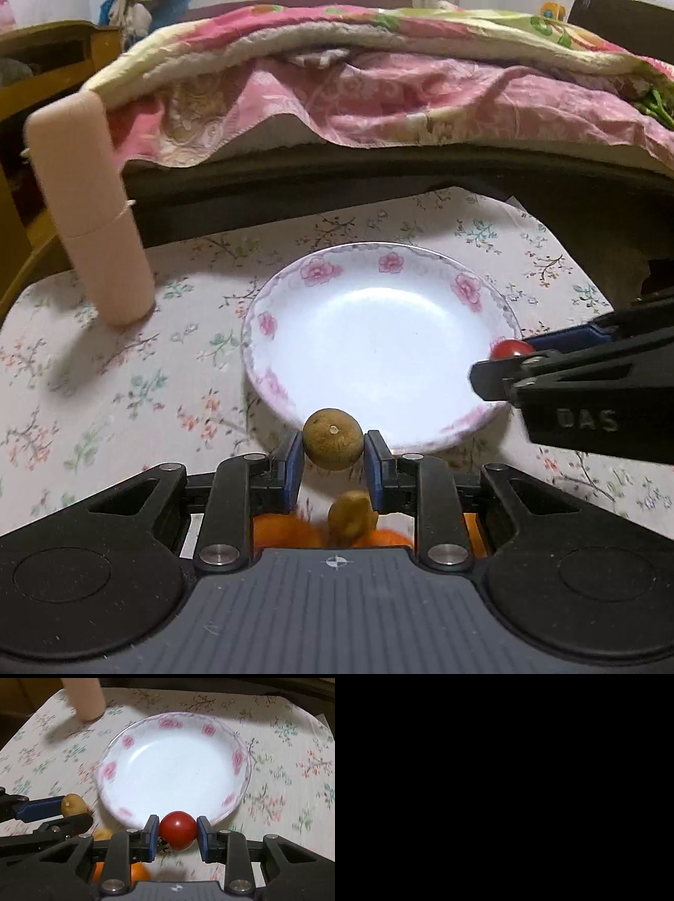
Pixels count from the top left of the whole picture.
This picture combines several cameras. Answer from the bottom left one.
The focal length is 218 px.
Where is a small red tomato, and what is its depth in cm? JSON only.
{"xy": [177, 829], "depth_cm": 12.9}
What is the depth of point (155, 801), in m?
0.247
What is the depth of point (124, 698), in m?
0.388
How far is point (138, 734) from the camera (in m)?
0.295
